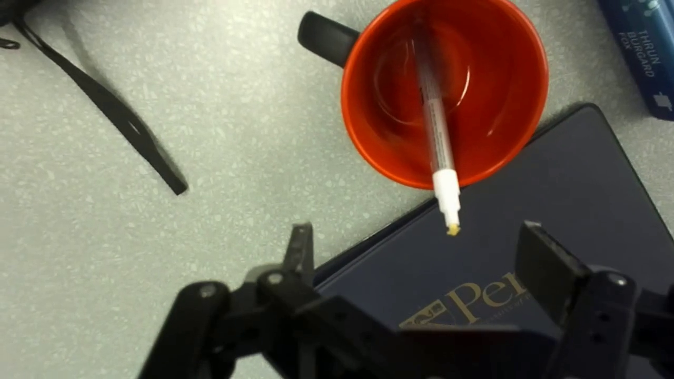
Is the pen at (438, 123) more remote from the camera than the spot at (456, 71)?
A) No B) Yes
A) No
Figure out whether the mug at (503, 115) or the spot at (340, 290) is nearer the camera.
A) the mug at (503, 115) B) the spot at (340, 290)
A) the mug at (503, 115)
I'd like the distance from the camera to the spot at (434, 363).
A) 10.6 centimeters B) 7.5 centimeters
B) 7.5 centimeters
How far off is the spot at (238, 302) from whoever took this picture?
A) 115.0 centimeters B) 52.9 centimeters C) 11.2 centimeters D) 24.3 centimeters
C) 11.2 centimeters
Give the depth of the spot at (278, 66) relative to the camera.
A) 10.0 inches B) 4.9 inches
A) 10.0 inches
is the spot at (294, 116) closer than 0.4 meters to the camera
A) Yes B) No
A) Yes
